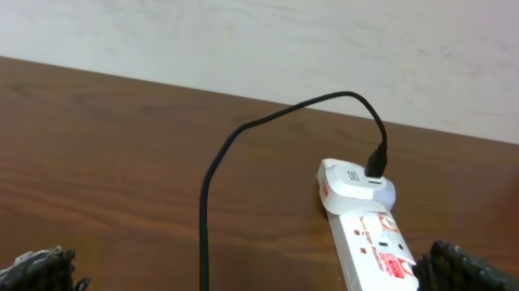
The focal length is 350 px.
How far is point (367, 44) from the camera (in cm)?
57.1
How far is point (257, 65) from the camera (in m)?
0.595
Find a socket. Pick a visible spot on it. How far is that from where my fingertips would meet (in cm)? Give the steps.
Where the fingertips would meet: at (238, 279), depth: about 9.5 cm
Socket: at (379, 266), depth: about 29.3 cm
Forward = object depth - fingertip depth = 29.3 - 9.5 = 19.8 cm
Right of the fingertips: about 11.8 cm
Down from the fingertips: about 6.3 cm
Straight-line distance = sqrt(forward^2 + right^2 + down^2) = sqrt(19.8^2 + 11.8^2 + 6.3^2) = 23.9 cm
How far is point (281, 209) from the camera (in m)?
0.368
